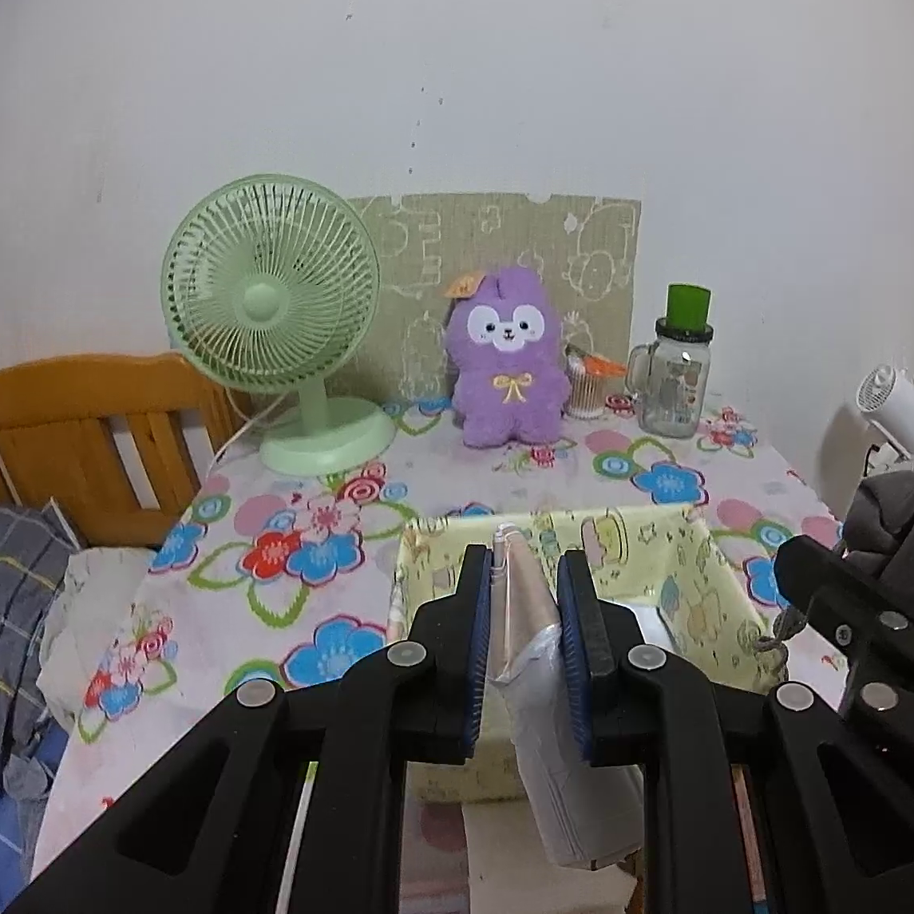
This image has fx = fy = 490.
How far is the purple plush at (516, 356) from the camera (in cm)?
57.8
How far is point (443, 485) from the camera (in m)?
0.509
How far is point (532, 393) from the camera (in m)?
0.559
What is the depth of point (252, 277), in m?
0.361
